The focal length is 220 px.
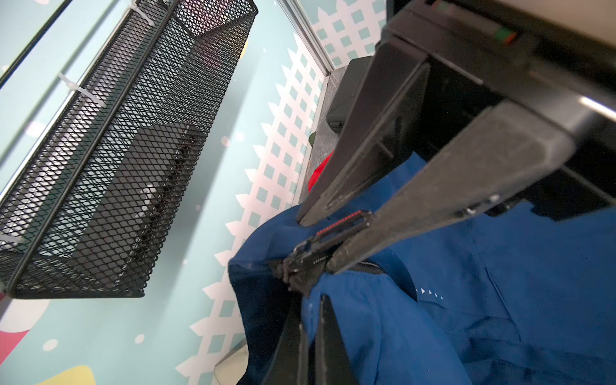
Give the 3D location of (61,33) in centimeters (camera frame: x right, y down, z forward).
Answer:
(-32.1, -18.4, 27.6)

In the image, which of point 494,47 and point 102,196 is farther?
point 102,196

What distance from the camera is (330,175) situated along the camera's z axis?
90mm

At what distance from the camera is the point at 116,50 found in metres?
0.289

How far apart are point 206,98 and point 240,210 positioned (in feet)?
0.914

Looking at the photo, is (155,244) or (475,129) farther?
(155,244)

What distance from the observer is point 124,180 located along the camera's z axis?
186 millimetres

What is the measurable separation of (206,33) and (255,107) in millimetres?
272

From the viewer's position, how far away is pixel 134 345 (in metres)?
0.328

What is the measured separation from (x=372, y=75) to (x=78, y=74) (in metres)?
0.404

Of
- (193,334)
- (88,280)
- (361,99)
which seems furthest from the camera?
(193,334)

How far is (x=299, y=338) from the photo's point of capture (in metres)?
0.072

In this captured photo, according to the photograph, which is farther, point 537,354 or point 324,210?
point 537,354

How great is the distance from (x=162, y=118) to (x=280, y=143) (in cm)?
38.4

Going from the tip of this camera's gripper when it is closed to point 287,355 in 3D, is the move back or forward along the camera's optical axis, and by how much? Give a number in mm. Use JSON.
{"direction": "back", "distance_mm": 31}

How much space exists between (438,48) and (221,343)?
54.6cm

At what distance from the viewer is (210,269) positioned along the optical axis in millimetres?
425

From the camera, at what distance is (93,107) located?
270mm

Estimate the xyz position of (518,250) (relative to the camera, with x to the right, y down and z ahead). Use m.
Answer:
(0.235, 0.067, 0.243)

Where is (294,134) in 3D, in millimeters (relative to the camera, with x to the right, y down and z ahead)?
(-48, -145, 635)

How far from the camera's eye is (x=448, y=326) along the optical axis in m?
0.244

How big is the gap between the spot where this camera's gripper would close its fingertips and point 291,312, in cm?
1.7

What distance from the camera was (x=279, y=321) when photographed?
0.336 feet

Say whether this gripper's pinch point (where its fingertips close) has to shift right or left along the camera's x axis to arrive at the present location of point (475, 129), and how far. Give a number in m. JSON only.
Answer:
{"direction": "right", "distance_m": 0.047}

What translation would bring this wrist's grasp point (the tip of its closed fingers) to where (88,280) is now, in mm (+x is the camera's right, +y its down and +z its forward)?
(-169, 16, 68)

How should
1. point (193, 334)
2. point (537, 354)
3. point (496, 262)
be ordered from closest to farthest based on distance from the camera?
point (537, 354) → point (496, 262) → point (193, 334)

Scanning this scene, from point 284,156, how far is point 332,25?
0.392 metres
